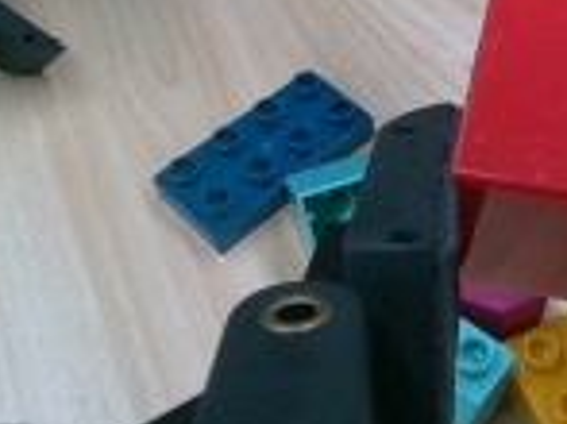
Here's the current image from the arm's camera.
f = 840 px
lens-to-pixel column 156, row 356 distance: 9.8 inches
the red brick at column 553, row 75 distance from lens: 3.5 inches
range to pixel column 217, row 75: 12.0 inches
